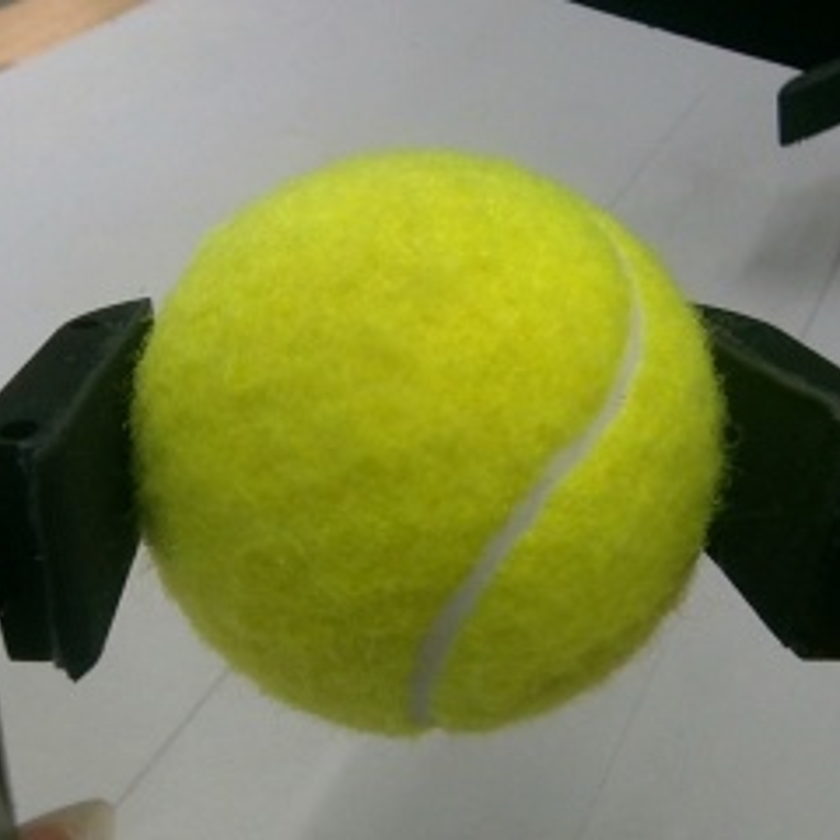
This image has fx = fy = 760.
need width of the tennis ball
6.4 cm

